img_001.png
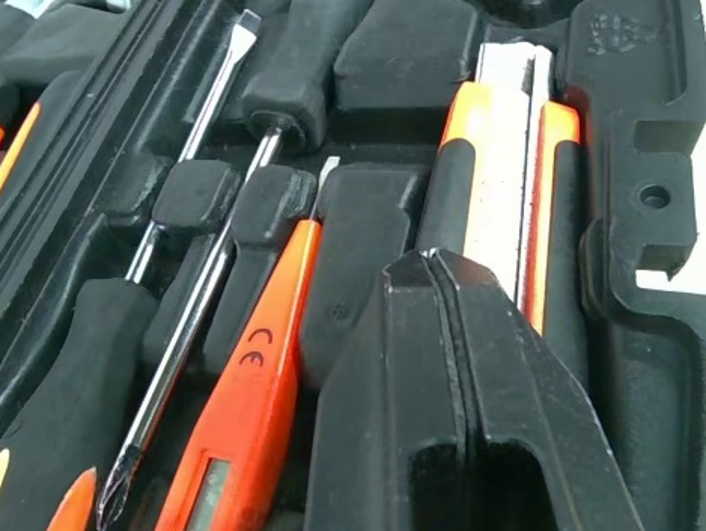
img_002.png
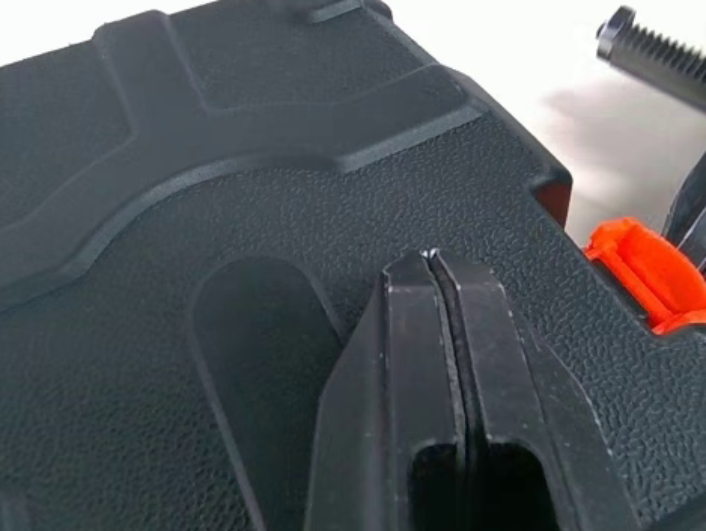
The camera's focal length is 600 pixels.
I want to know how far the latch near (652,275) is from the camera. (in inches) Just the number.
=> 4.2
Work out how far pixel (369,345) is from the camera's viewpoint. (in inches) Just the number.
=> 2.8
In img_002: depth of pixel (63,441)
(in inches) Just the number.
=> 3.7
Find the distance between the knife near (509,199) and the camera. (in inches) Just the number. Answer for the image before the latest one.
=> 4.2
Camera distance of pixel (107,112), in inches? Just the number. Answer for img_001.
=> 5.9
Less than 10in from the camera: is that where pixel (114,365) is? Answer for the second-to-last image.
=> Yes
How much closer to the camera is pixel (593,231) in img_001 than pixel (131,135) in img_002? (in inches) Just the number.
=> 1.4
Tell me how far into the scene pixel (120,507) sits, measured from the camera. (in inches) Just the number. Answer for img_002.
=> 3.4
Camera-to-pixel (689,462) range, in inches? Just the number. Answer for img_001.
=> 3.1
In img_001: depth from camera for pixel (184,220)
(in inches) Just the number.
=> 5.2
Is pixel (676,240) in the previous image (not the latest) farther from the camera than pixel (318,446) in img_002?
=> Yes
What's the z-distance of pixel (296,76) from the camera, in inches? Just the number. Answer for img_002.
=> 5.4
